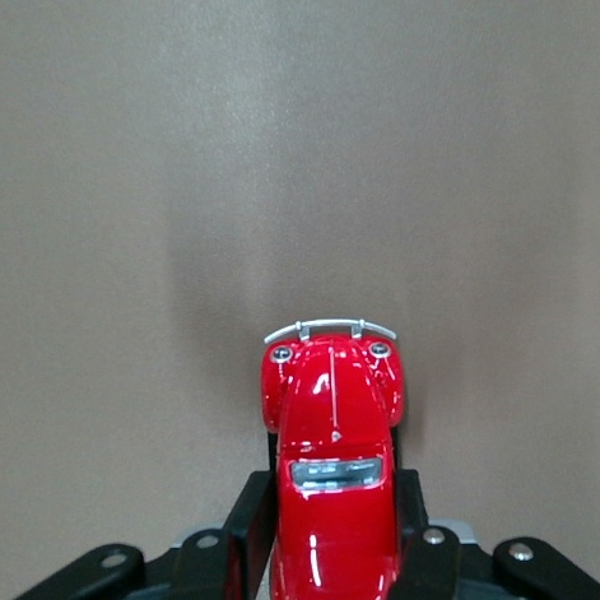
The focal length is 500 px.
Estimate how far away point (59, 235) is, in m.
0.163
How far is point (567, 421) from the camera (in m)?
0.177
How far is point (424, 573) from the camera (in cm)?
9.8
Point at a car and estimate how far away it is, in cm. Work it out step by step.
Location: (331, 385)
Endpoints: (274, 464), (395, 464)
Size in the image = 395 - 274 = 121 px
Real size ≈ 3.4 cm
Distance from the camera = focal length * real size / size in the image = 500 * 3.4 / 121 = 14.0 cm
